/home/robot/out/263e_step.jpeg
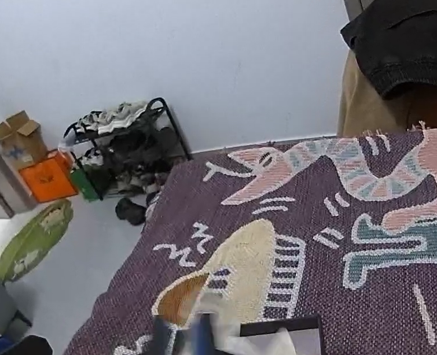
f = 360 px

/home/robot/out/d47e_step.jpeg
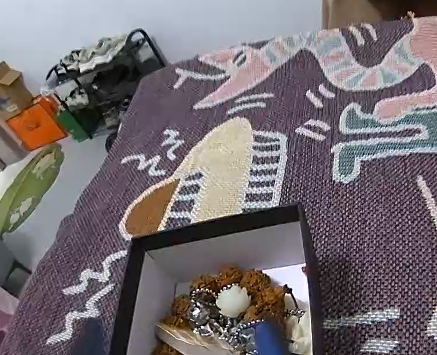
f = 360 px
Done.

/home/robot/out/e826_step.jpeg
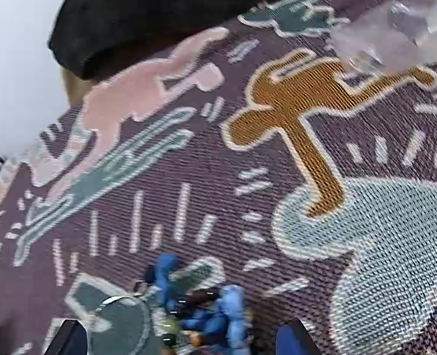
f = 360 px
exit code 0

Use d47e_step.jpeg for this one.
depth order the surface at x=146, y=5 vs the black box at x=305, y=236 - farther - The surface at x=146, y=5
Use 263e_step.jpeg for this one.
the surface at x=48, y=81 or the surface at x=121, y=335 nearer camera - The surface at x=121, y=335
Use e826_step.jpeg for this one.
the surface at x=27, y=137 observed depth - 171 cm
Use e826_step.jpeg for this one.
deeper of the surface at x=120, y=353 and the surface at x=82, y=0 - The surface at x=82, y=0
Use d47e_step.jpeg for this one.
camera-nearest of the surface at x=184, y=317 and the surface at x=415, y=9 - The surface at x=184, y=317
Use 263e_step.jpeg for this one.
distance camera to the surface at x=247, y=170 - 48 cm
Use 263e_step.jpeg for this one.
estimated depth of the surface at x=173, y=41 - 169 cm
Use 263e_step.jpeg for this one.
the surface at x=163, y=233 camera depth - 43 cm
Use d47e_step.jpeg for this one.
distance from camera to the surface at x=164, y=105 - 43 cm
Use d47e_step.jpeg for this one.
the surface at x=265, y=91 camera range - 38 cm
